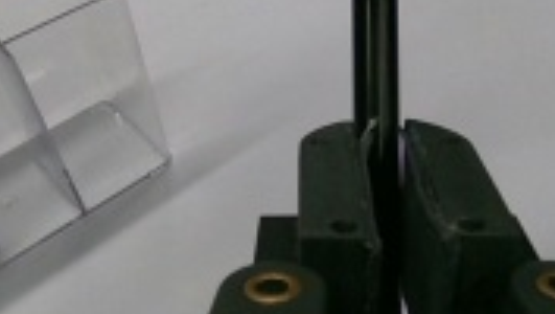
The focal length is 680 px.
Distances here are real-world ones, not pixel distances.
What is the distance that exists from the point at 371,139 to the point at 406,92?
0.221 metres

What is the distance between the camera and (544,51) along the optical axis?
31.5 cm

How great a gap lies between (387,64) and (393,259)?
26 mm

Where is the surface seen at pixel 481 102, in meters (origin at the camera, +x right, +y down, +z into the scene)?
(0.090, -0.024, 0.296)

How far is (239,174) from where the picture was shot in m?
0.281

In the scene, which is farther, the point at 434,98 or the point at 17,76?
the point at 434,98

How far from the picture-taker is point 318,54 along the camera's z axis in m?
0.330

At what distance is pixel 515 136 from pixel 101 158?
16.7 centimetres

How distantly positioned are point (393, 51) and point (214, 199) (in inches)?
7.33

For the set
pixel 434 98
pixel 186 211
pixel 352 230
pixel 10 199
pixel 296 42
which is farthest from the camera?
pixel 296 42

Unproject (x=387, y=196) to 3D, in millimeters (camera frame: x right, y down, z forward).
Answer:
(15, 5, 90)

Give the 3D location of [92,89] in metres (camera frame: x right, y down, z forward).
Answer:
(-0.064, -0.024, 0.240)

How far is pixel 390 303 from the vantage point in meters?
0.089

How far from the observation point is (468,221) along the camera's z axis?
75mm

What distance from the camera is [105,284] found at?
250 millimetres

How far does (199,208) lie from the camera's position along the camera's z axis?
27.0cm

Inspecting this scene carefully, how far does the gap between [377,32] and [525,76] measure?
9.22 inches

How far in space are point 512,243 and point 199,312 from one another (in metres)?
0.179

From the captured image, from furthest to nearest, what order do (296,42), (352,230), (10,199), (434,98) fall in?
(296,42)
(434,98)
(10,199)
(352,230)

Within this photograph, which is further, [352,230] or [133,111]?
[133,111]

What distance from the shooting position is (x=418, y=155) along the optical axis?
88 millimetres

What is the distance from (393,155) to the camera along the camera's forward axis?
0.297 feet
